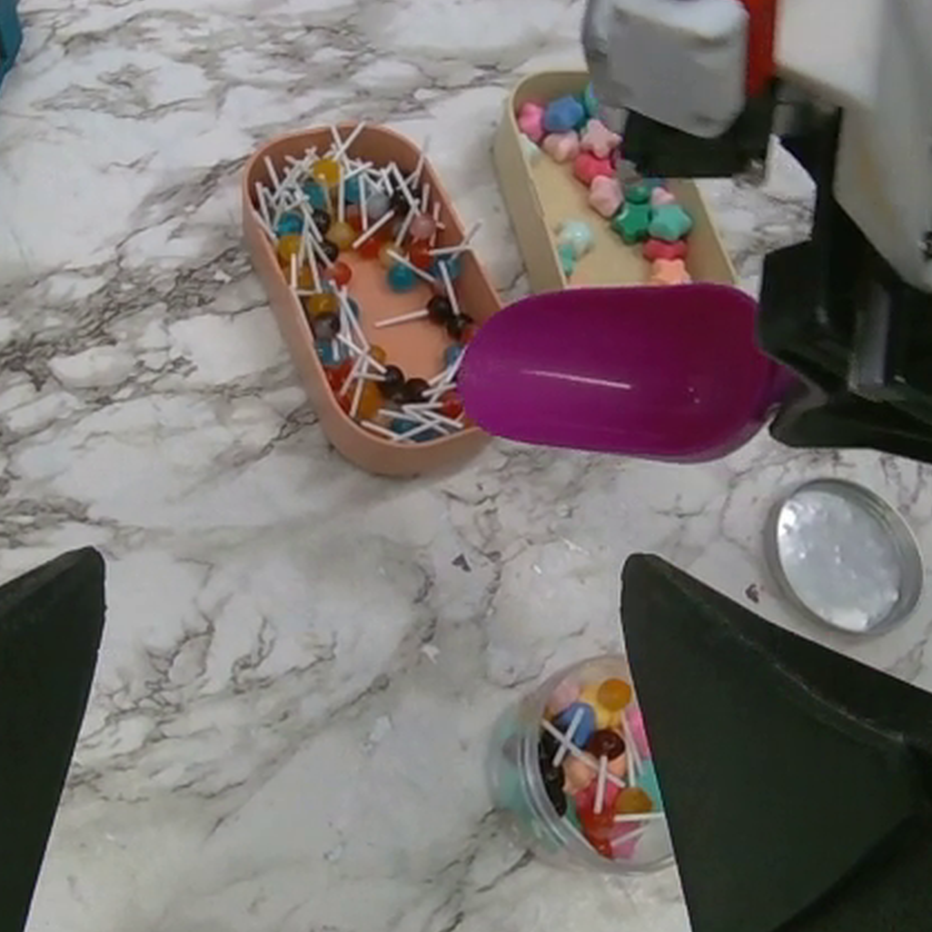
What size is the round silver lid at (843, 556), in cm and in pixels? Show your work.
True size ~ 8.5 cm
Edges: (785, 498), (905, 618)
Size in pixels = sqrt((905 - 785)**2 + (618 - 498)**2) = 170 px
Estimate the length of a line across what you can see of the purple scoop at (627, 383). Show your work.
True size ~ 5.9 cm
Edges: (627, 288), (627, 454)
Size in pixels = 454 - 288 = 166 px
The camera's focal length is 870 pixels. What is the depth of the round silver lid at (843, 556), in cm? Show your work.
Depth = focal length * true size / size in pixels = 870 * 8.5 / 170 = 43.5 cm
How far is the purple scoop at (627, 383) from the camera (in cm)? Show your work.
Depth = focal length * true size / size in pixels = 870 * 5.9 / 166 = 30.9 cm
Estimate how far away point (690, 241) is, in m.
0.50
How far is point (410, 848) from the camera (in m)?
0.37
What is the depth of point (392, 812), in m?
0.37
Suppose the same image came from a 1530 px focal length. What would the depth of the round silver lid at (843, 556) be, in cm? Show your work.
Depth = focal length * true size / size in pixels = 1530 * 8.5 / 170 = 76.5 cm
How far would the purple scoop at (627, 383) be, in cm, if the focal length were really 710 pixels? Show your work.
Depth = focal length * true size / size in pixels = 710 * 5.9 / 166 = 25.2 cm
